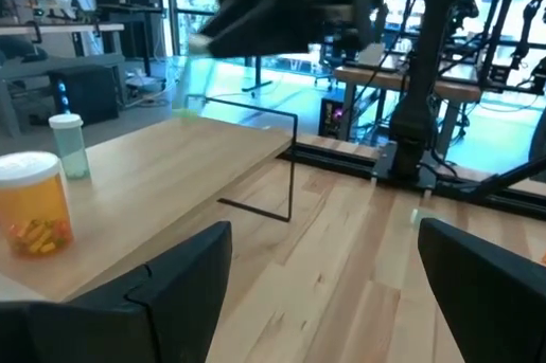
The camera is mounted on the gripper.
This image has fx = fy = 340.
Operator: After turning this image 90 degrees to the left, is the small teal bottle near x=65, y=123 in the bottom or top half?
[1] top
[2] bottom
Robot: [2] bottom
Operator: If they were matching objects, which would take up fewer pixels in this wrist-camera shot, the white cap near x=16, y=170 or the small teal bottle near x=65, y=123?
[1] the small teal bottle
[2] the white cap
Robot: [1] the small teal bottle
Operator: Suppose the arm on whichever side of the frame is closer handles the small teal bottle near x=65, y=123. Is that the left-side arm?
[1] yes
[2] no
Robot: [1] yes
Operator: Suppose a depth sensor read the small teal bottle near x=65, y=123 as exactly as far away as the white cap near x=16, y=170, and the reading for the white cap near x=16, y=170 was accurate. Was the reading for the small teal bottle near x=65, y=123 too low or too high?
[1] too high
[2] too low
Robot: [2] too low
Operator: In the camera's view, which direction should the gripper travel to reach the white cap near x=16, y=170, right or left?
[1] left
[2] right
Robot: [1] left
